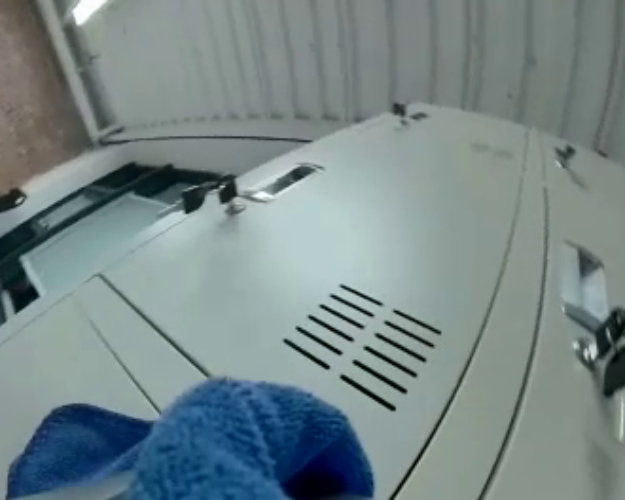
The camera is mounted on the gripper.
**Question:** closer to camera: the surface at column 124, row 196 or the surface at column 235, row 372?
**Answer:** The surface at column 235, row 372.

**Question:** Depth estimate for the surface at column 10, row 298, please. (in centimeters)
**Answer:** 167 cm.

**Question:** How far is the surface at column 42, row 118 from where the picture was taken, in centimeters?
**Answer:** 282 cm.

